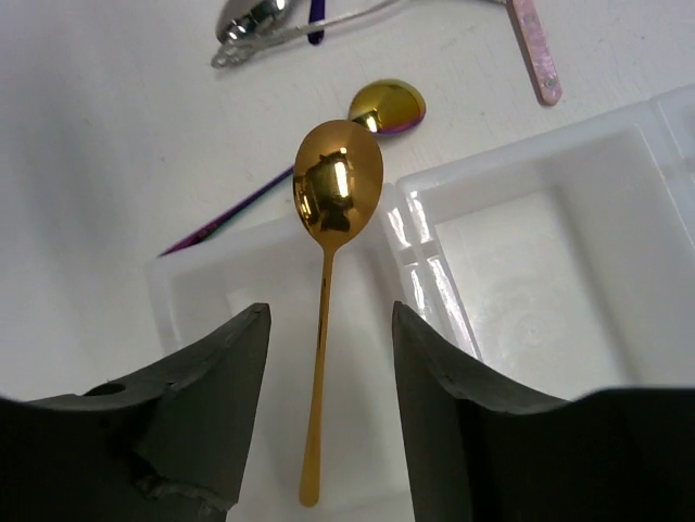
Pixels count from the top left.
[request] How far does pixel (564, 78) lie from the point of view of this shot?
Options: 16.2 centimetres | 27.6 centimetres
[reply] 27.6 centimetres
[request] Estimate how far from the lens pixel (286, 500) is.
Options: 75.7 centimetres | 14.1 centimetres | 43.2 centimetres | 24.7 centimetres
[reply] 24.7 centimetres
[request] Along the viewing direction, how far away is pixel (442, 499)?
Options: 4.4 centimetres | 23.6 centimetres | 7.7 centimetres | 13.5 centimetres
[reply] 7.7 centimetres
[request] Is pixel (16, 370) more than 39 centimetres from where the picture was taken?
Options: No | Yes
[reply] No
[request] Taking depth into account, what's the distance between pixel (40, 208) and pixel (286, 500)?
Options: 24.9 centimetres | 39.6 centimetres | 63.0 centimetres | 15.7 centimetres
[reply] 24.9 centimetres
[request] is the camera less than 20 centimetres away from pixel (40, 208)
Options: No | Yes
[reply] No
